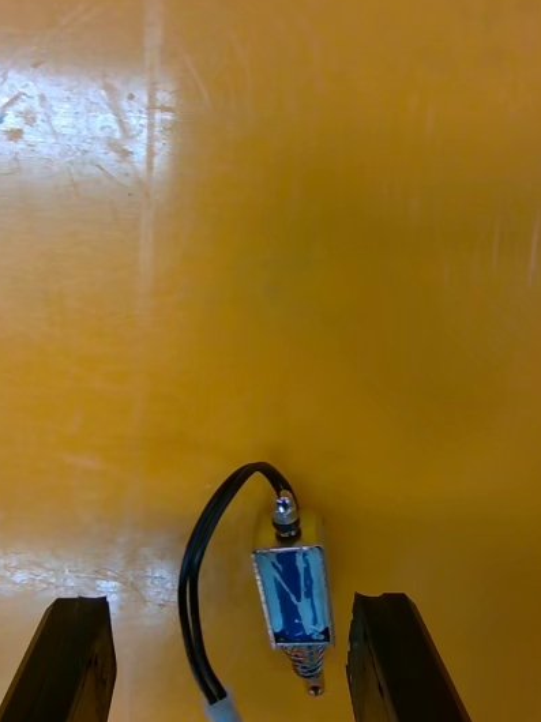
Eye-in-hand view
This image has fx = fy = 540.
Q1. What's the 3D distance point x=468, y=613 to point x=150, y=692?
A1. 8.8cm

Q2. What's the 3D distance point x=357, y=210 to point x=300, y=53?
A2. 3.3cm

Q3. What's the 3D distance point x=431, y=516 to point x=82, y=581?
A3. 9.0cm

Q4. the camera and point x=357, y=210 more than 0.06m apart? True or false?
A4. True

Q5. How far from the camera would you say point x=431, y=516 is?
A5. 13.7cm

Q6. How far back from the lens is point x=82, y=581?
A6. 13.3cm

